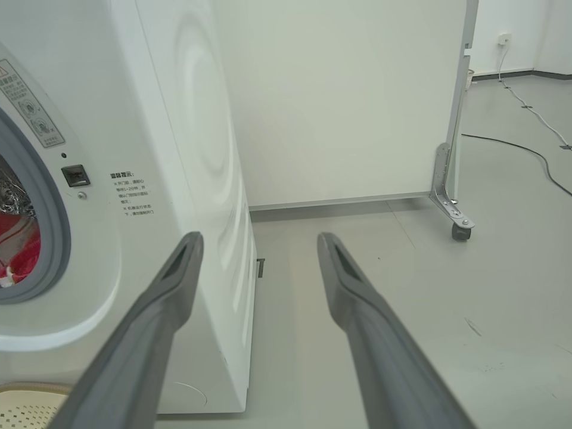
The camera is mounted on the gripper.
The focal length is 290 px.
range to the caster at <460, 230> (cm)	88.6
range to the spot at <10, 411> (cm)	41.0
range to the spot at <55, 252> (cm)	30.7
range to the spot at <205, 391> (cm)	44.8
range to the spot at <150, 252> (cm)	29.7
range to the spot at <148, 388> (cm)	5.7
